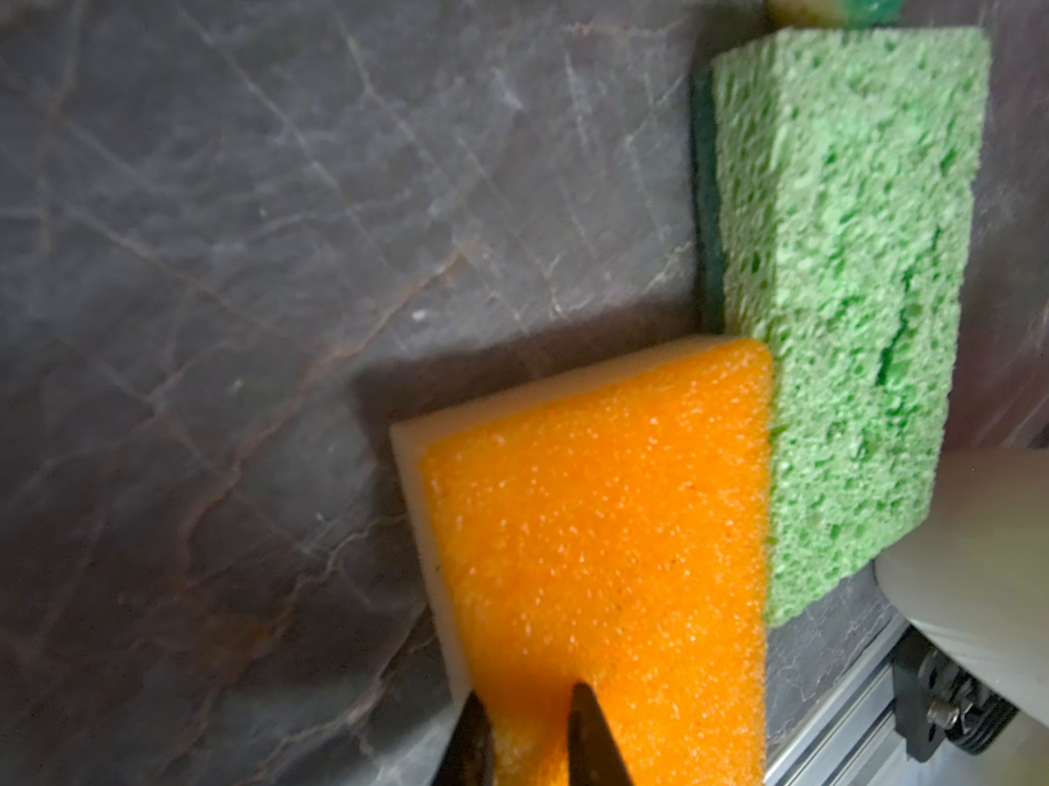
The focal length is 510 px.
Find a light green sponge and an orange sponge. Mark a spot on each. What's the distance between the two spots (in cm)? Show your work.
Light green sponge: at (850, 116), depth ≈ 9.5 cm
Orange sponge: at (584, 488), depth ≈ 8.2 cm
Offset across the image ≈ 8.2 cm
Depth offset = 9.5 - 8.2 = 1.3 cm
Total distance = √(offset across the image² + depth offset²) = √(8.2² + 1.3²) = 8.3 cm
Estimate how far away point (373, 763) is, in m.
0.097
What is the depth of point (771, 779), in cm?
18.0
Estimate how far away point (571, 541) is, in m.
0.083
